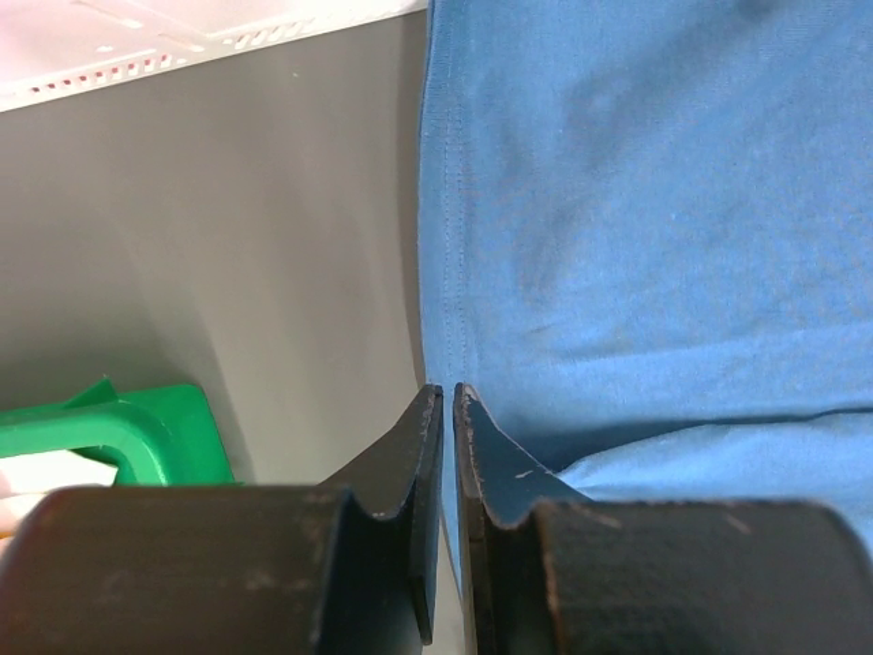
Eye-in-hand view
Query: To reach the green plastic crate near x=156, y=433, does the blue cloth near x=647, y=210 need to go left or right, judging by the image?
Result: left
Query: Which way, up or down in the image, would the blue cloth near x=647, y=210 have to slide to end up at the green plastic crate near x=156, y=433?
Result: down
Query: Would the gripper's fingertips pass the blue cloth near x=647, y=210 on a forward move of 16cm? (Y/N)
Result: Y.
